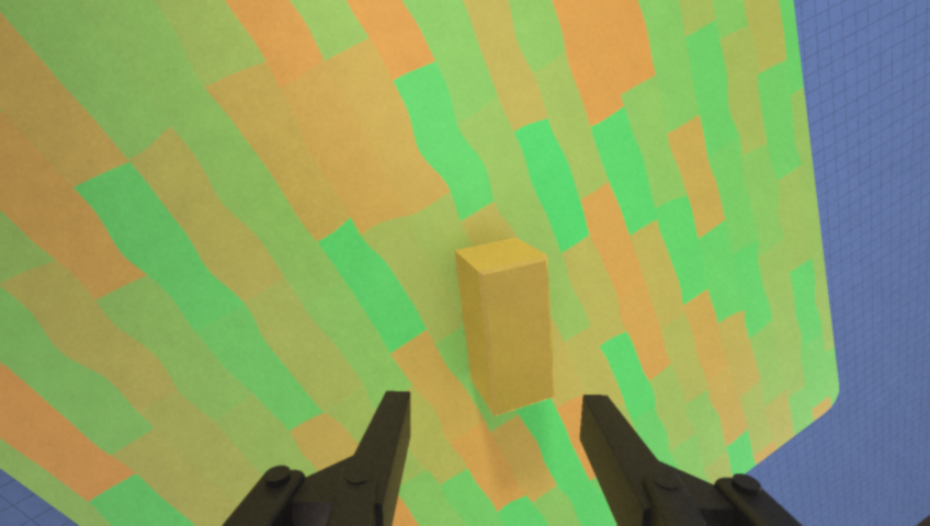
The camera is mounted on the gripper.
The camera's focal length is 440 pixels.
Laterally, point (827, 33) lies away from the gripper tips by 0.16 m right.
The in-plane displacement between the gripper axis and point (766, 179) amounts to 0.14 m right and 0.06 m up.
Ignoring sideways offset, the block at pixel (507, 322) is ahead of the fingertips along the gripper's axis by 0.04 m.
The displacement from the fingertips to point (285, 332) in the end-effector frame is 0.08 m left, 0.01 m up and 0.05 m forward.
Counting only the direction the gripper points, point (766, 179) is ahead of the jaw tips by 0.12 m.
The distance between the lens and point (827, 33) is 0.21 m.
